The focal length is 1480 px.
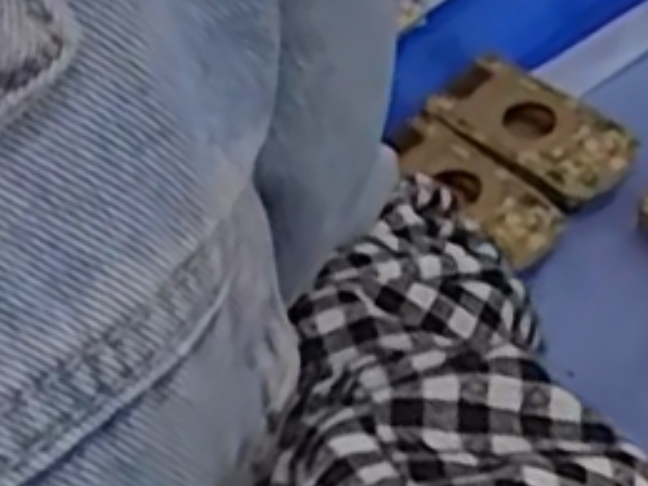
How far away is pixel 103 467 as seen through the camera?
7.53 inches

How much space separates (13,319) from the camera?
184mm

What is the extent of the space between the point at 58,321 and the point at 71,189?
1.7 centimetres

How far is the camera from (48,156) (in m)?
0.188

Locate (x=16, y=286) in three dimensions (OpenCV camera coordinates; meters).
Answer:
(-0.037, 0.005, 0.185)

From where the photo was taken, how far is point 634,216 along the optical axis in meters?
0.638

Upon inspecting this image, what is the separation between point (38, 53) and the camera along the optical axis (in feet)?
0.597

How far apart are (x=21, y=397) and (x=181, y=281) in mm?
27

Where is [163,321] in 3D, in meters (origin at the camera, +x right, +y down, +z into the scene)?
(-0.021, 0.010, 0.195)

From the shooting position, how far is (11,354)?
0.183 m

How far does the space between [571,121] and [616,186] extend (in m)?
0.040

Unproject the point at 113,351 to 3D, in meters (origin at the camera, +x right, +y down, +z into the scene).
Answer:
(-0.026, 0.014, 0.190)

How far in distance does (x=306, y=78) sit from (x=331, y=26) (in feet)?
0.034

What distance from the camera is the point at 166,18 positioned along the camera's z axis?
203 mm

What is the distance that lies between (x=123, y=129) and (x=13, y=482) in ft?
0.151

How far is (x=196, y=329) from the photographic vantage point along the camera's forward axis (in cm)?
20.0

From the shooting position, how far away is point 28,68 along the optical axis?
7.14 inches
